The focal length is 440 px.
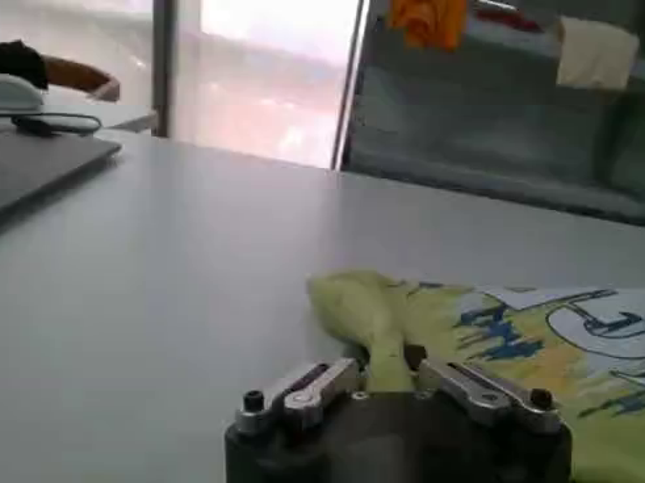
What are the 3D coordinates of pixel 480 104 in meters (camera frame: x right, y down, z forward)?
(0.537, -0.467, 1.437)

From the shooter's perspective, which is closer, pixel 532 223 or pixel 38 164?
pixel 38 164

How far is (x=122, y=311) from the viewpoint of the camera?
0.792 feet

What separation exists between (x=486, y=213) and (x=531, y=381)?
1.186ft

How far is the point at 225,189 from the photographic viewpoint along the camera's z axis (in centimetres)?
46.3

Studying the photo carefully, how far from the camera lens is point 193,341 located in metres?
0.227

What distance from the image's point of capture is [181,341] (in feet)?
0.740

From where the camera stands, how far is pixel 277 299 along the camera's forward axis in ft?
0.910

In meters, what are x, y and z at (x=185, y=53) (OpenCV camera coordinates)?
(-0.504, -0.700, 1.657)

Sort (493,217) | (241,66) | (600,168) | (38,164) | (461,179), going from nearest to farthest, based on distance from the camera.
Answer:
(38,164) → (493,217) → (461,179) → (600,168) → (241,66)

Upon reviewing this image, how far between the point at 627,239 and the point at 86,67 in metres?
1.694

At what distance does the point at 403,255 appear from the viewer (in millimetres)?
380

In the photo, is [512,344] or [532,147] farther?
[532,147]

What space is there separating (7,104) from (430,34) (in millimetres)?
854

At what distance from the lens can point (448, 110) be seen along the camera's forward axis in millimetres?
1450

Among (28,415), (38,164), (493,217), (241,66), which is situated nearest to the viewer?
(28,415)

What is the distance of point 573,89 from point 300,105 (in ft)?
3.187

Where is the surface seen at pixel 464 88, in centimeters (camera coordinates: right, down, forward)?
(47.6, -51.3, 142.0)

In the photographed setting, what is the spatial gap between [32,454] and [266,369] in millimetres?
94

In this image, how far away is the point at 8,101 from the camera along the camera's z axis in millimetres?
628

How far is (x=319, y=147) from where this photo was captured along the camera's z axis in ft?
5.636

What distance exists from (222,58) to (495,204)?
1.358 metres
